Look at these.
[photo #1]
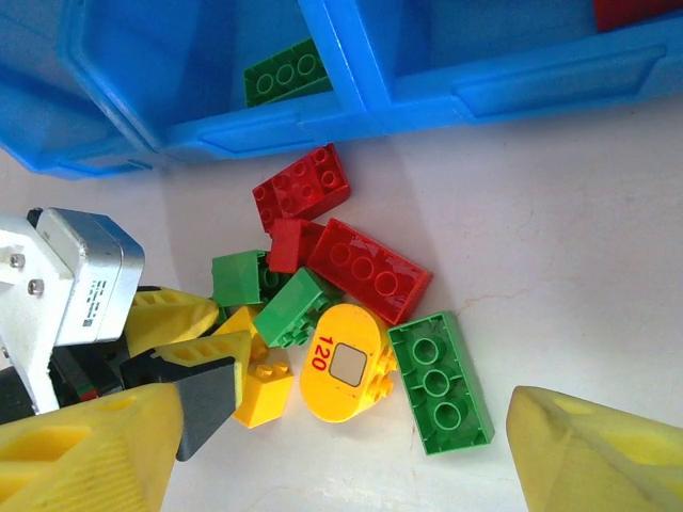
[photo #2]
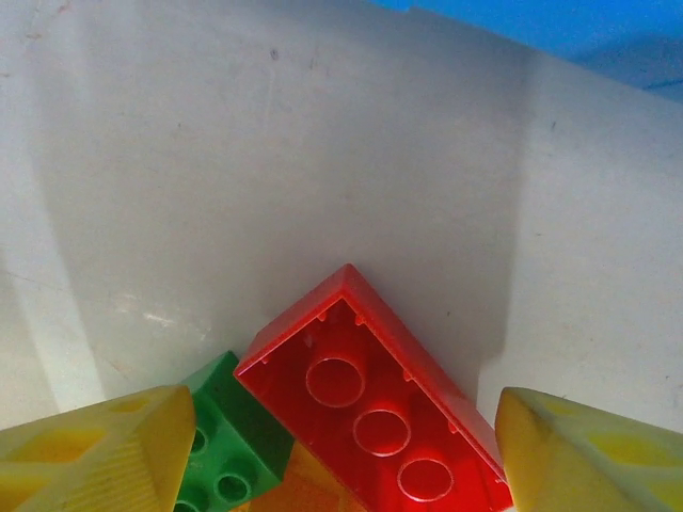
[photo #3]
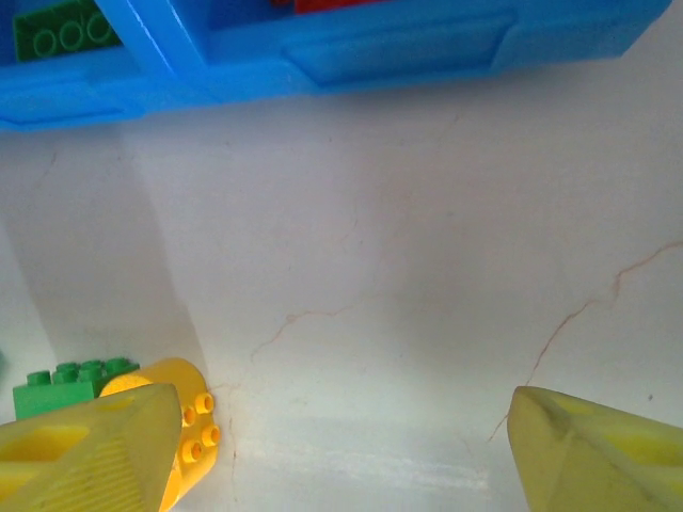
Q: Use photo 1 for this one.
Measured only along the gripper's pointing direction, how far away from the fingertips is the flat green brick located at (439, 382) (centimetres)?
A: ~9 cm.
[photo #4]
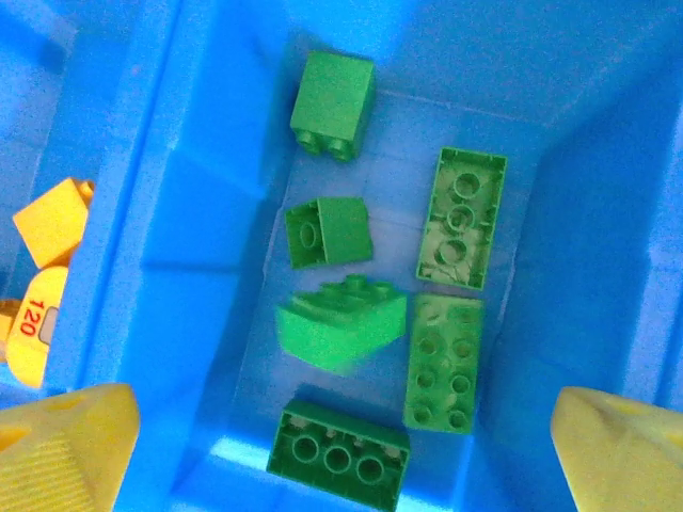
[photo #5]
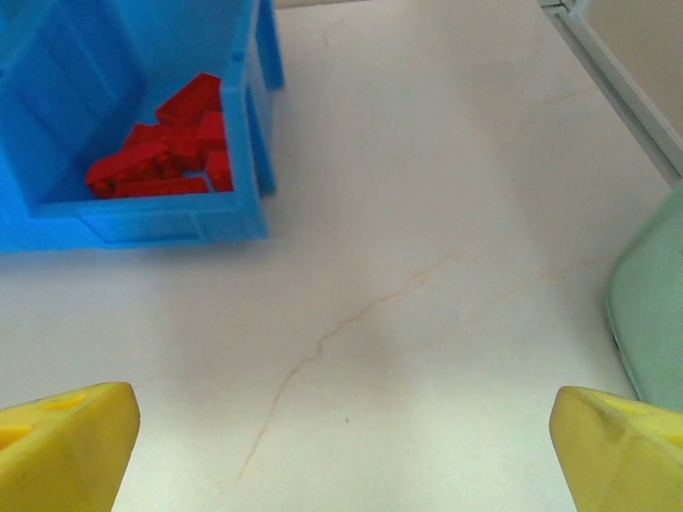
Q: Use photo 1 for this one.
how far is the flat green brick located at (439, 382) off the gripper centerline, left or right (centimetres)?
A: 5 cm to the right.
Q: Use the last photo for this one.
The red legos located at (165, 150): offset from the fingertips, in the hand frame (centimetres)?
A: 13 cm to the left, 0 cm up, 24 cm forward.
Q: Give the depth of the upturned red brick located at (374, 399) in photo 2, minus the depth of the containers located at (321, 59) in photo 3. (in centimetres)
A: -5 cm.
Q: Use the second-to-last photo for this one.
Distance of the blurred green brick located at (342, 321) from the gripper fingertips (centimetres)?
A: ~6 cm.
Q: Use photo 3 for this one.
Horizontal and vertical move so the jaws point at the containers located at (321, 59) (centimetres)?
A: 1 cm to the left, 7 cm up.
